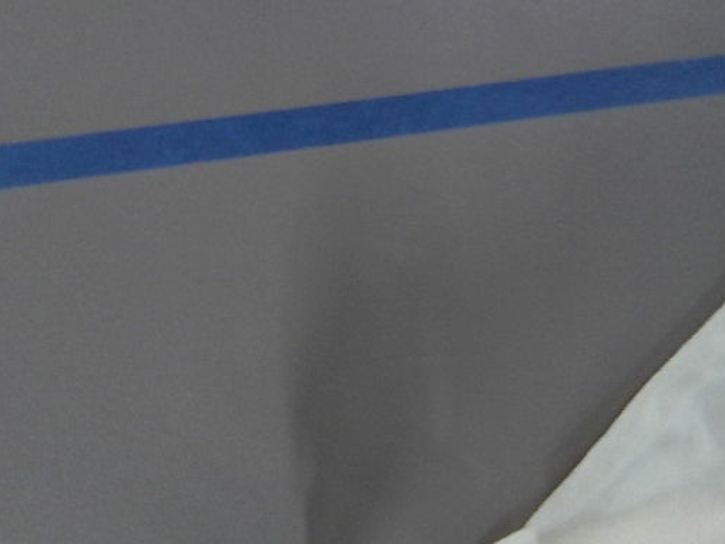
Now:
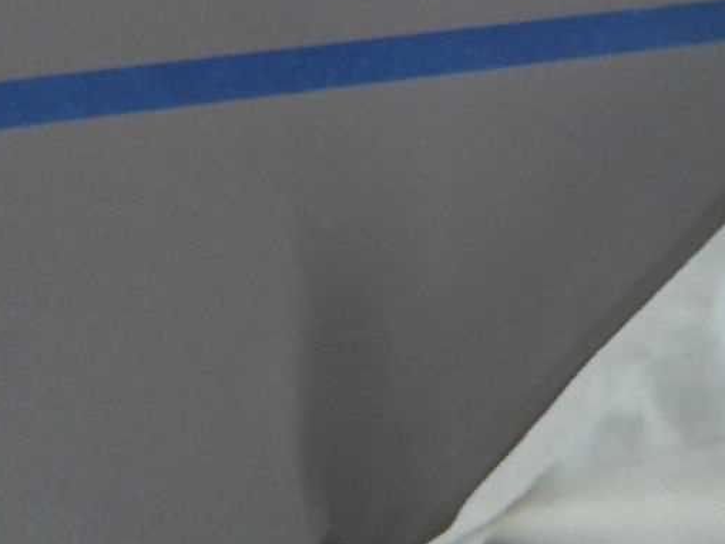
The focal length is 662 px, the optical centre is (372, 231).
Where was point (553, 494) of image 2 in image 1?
[613, 509]
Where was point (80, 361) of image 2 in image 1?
[180, 384]
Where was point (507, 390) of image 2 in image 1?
[568, 412]
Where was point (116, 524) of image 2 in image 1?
[211, 535]
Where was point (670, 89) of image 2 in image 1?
[715, 132]
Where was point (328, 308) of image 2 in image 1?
[404, 335]
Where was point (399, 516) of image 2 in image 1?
[469, 528]
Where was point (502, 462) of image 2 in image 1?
[565, 478]
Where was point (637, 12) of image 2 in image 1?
[684, 62]
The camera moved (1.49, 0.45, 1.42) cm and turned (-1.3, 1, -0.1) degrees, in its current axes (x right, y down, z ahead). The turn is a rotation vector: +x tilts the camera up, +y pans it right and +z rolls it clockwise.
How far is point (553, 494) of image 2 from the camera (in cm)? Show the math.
In image 1: (613, 509)
Lens distortion: small
Corrected for the turn = (613, 509) rotated by (1.3, -1, 0.1) degrees = (597, 490)
Disparity in x = 597 − 553 = 44 px
Pixels from centre = 597 − 372 = 225 px
Depth = (focal length × move right − pixels from centre × move ahead) ÷ disparity = (662 × 1.49 − 225 × 1.42) ÷ 44 = (986.38 − 319.5) ÷ 44 = 666.88 ÷ 44 = 15.2 cm
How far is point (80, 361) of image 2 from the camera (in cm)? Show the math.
In image 1: (180, 384)
Lens distortion: small
Corrected for the turn = (180, 384) rotated by (1.3, -1, 0.1) degrees = (168, 369)
Disparity in x = 168 − 80 = 88 px
Pixels from centre = 168 − 372 = -204 px
Depth = (focal length × move right − pixels from centre × move ahead) ÷ disparity = (662 × 1.49 − (-204) × 1.42) ÷ 88 = (986.38 − (-289.68)) ÷ 88 = 1276.06 ÷ 88 = 14.5 cm
